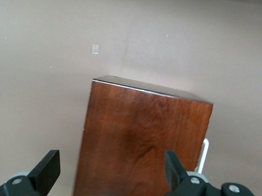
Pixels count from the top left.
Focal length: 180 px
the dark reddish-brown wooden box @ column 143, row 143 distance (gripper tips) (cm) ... 23.3
